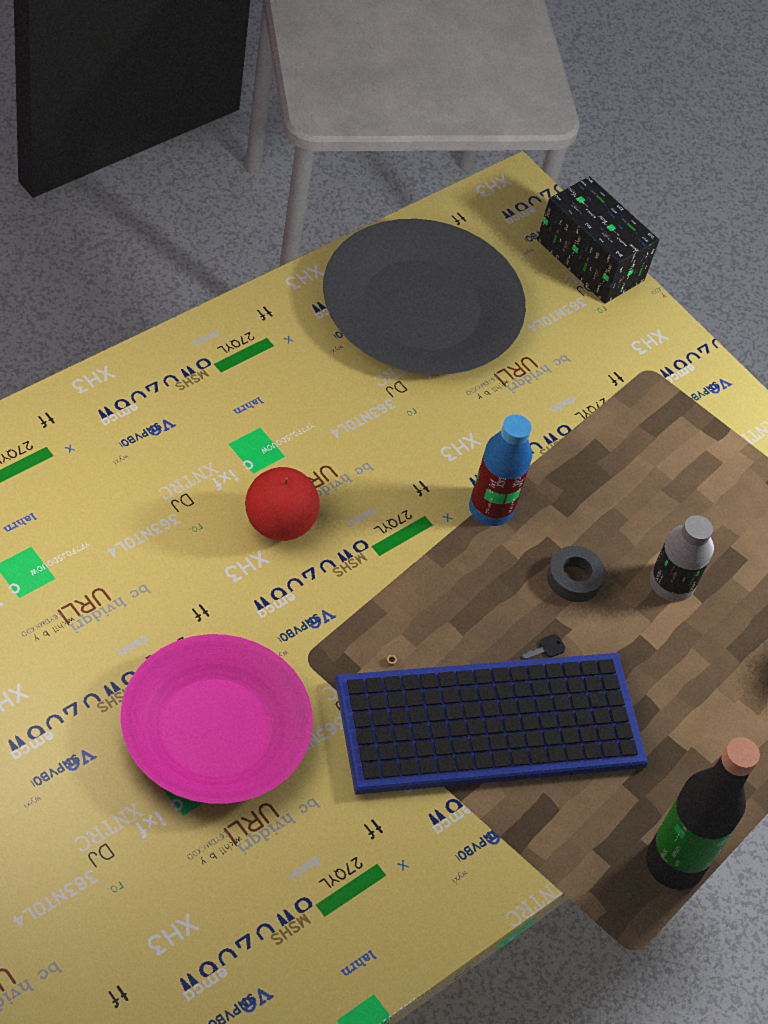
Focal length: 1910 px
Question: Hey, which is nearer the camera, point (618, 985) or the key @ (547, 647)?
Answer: key @ (547, 647)

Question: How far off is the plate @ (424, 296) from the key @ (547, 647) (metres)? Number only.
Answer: 0.49

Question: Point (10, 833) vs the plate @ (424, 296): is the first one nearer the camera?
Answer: yes

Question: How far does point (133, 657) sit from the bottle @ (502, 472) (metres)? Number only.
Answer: 0.43

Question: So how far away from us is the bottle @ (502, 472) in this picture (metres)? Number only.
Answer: 2.00

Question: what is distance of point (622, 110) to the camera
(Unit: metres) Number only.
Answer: 3.52

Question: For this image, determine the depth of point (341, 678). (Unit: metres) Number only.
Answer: 1.93

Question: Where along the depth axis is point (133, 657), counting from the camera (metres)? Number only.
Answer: 1.93

